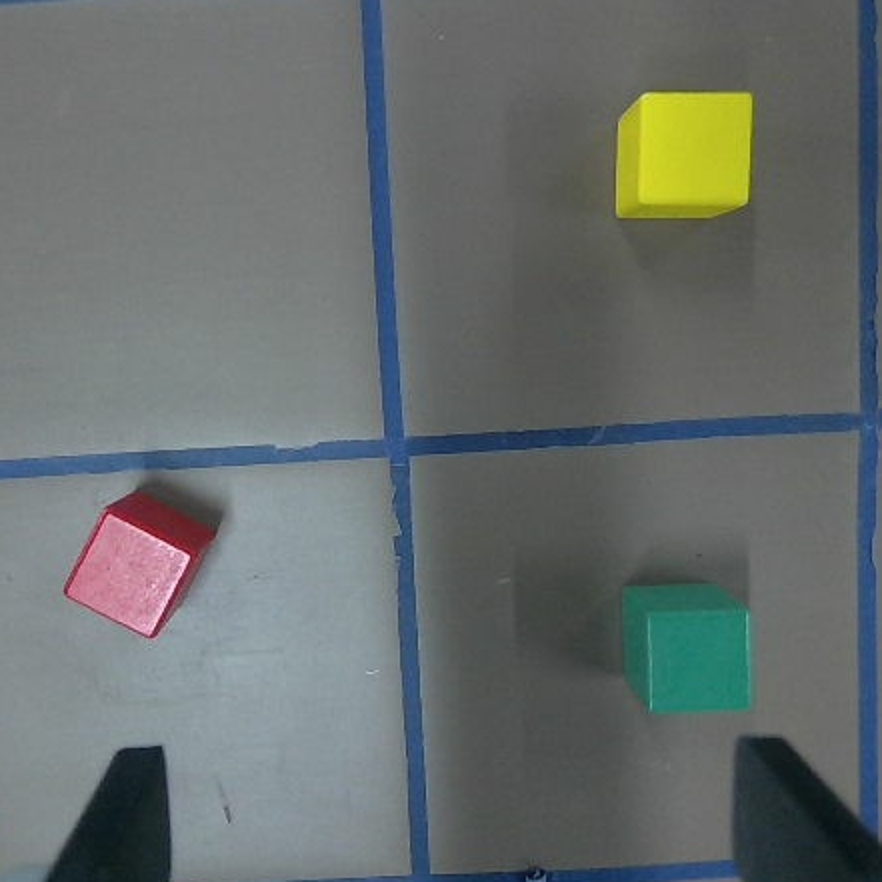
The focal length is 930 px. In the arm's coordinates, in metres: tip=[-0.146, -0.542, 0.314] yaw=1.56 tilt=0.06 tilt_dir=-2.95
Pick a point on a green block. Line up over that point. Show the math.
Green block: pixel (683, 631)
Spot straight below the gripper: (408, 505)
Error right in the picture ≈ 0.126 m
Error up in the picture ≈ -0.056 m
Picture right, in the arm's axes = (cos(yaw), sin(yaw)) = (cos(1.56), sin(1.56)) = (0.011, 1.000)
Picture up, in the arm's axes = (-sin(yaw), cos(yaw)) = (-1.000, 0.011)
Move = error right × picture right + error up × picture up = 0.126 × (0.011, 1.000) + (-0.056) × (-1.000, 0.011) = (0.057, 0.125) m
New position = tip + move = (-0.146, -0.542) + (0.057, 0.125) = (-0.089, -0.417) m
Length of the move = √(0.057² + 0.125²) = 0.137 m
Lined up to begin with (within 0.02 m)? 0.137 ≥ 0.02, so no
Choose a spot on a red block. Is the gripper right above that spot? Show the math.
Red block: pixel (141, 557)
Spot straight below the gripper: (408, 505)
Error right in the picture ≈ -0.128 m
Error up in the picture ≈ -0.015 m
Picture right, in the arm's axes = (cos(yaw), sin(yaw)) = (cos(1.56), sin(1.56)) = (0.011, 1.000)
Picture up, in the arm's axes = (-sin(yaw), cos(yaw)) = (-1.000, 0.011)
Move = error right × picture right + error up × picture up = -0.128 × (0.011, 1.000) + (-0.015) × (-1.000, 0.011) = (0.014, -0.128) m
New position = tip + move = (-0.146, -0.542) + (0.014, -0.128) = (-0.132, -0.670) m
Length of the move = √(0.014² + (-0.128)²) = 0.129 m
Lined up (within 0.02 m)? 0.129 ≥ 0.02, so no
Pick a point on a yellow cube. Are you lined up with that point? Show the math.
Yellow cube: pixel (683, 161)
Spot straight below the gripper: (408, 505)
Error right in the picture ≈ 0.125 m
Error up in the picture ≈ 0.160 m
Picture right, in the arm's axes = (cos(yaw), sin(yaw)) = (cos(1.56), sin(1.56)) = (0.011, 1.000)
Picture up, in the arm's axes = (-sin(yaw), cos(yaw)) = (-1.000, 0.011)
Move = error right × picture right + error up × picture up = 0.125 × (0.011, 1.000) + 0.160 × (-1.000, 0.011) = (-0.159, 0.127) m
New position = tip + move = (-0.146, -0.542) + (-0.159, 0.127) = (-0.305, -0.415) m
Length of the move = √((-0.159)² + 0.127²) = 0.203 m
Lined up (within 0.02 m)? 0.203 ≥ 0.02, so no
